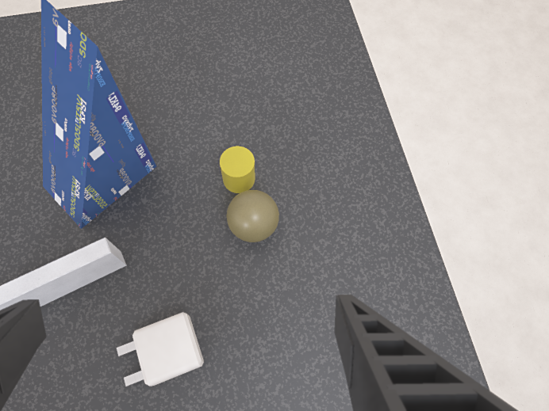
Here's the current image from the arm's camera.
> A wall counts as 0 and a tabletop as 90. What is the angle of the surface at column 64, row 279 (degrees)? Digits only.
0
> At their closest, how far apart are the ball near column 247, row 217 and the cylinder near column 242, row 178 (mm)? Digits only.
10
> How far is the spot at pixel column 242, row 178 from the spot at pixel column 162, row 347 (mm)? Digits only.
143
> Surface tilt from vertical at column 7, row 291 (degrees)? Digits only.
90
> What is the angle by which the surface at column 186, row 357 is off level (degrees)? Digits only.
0
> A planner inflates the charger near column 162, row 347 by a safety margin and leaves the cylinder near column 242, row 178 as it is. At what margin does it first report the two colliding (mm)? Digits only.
111
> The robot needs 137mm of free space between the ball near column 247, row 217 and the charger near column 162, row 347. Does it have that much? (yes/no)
No.
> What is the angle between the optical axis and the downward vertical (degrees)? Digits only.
22
